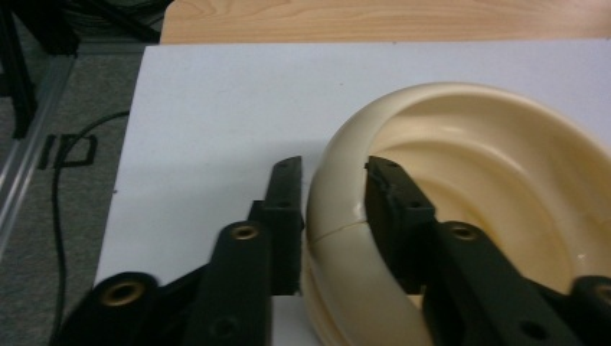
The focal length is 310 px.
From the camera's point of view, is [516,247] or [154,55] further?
[154,55]

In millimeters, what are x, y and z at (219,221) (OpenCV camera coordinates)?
(-49, 27, 177)

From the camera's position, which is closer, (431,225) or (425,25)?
(431,225)

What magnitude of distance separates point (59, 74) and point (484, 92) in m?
1.316

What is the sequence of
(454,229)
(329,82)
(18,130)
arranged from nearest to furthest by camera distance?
(454,229) < (329,82) < (18,130)

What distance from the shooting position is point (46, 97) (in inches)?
39.16

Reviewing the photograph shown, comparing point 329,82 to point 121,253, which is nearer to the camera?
point 121,253

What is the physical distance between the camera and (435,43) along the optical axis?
263 millimetres

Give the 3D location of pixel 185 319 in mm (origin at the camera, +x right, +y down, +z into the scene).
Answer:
(-26, 31, 66)

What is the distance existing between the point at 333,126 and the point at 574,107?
187 millimetres

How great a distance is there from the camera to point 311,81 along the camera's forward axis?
23.3 cm

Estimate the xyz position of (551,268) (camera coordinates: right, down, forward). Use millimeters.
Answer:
(118, 46, 149)

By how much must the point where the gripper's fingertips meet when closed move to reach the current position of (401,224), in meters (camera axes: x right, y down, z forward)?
(0.014, 0.005, -0.038)

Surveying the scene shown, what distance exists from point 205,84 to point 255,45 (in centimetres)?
5.5

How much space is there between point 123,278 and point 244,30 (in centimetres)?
27.1

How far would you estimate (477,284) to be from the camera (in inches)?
2.20

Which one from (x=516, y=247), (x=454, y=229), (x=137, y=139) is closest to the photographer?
(x=454, y=229)

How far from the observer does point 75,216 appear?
826 mm

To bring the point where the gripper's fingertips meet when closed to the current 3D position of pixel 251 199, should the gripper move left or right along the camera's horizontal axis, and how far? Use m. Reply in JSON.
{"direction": "left", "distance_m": 0.041}

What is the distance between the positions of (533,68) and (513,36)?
0.233 feet

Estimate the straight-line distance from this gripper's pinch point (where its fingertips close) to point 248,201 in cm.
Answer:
8.3

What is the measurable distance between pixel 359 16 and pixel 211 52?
0.154 meters

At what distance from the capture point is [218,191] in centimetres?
18.6

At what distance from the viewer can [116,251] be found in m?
0.166

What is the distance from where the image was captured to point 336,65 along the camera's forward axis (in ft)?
0.797

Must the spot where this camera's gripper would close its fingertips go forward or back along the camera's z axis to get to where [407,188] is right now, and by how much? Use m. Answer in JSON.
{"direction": "back", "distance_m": 0.029}

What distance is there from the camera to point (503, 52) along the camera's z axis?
26.3 centimetres
